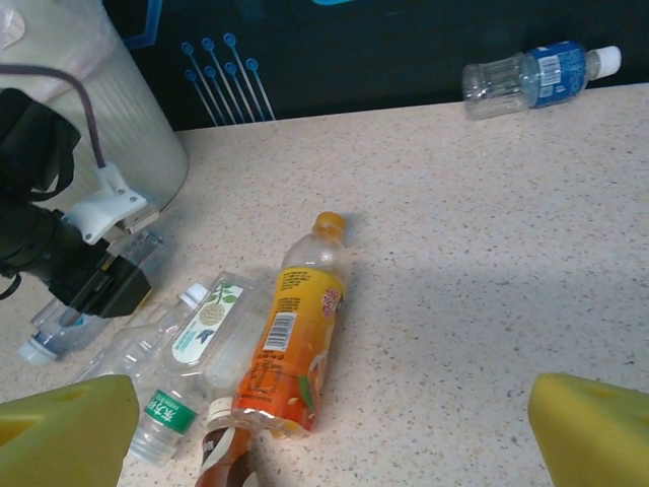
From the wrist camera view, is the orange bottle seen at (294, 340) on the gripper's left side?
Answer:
Yes
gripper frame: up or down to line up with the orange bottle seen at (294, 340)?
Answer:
down
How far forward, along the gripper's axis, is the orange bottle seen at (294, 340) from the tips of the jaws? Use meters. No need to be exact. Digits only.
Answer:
0.17
